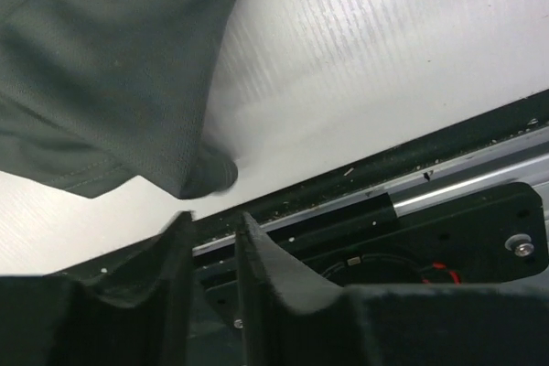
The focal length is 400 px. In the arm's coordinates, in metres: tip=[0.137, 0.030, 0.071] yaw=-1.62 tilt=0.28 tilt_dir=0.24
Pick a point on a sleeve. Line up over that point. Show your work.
Sleeve: at (100, 103)
Going straight down, the gripper lands at: (225, 141)
Offset right in the image ≈ -0.051 m
Offset up in the image ≈ 0.032 m
Image right, in the arm's axes = (cos(yaw), sin(yaw)) = (cos(-1.62), sin(-1.62)) = (-0.049, -0.999)
Image up, in the arm's axes = (-sin(yaw), cos(yaw)) = (0.999, -0.049)
Move = offset right × image right + offset up × image up = -0.051 × (-0.049, -0.999) + 0.032 × (0.999, -0.049) = (0.034, 0.049) m
Target = tip + move = (0.137, 0.030) + (0.034, 0.049) = (0.171, 0.079) m
Length of the move = √(0.034² + 0.049²) = 0.060 m
Lined up before moving (within 0.02 m)? 0.060 ≥ 0.02, so no
